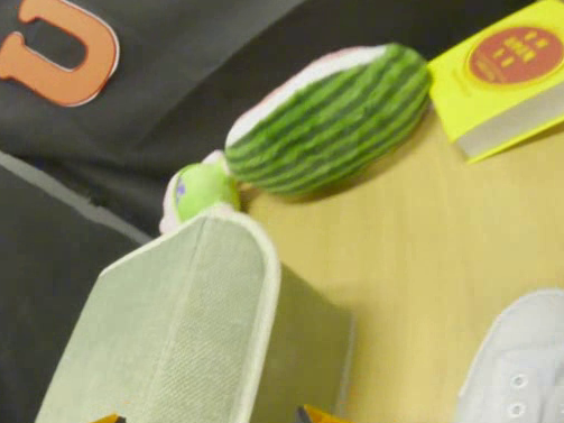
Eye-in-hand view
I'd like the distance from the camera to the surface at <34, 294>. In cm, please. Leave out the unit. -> 74.5
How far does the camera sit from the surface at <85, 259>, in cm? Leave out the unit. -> 86.0
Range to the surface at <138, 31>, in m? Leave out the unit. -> 0.546
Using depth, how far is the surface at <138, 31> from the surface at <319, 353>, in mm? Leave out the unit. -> 649
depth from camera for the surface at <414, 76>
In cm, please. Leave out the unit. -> 37.1
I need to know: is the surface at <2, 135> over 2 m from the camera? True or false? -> false
